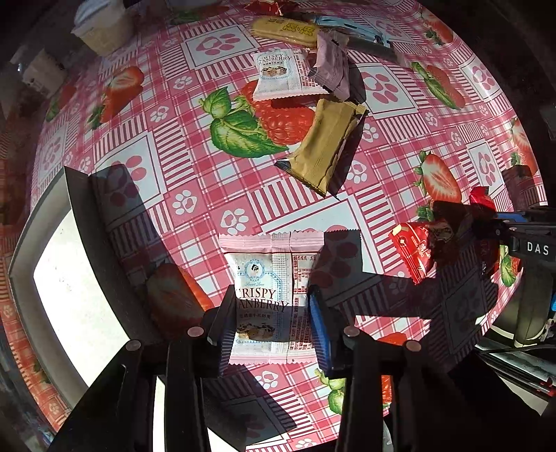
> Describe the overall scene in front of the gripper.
Several wrapped snacks are scattered on a table covered with a red and white cloth patterned with strawberries and paw prints. The dark gripper fingers are at a white and pink packet near the bottom, and a dark-edged tray with a white interior sits on the left. Part of another dark device is visible at the right edge.
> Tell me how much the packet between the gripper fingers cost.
I can't tell its price from the photo.
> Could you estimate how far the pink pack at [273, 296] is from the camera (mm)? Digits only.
106
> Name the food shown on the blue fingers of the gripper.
The gripper fingers are black, not blue, and show no food.
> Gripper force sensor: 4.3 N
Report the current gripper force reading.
4.3 N
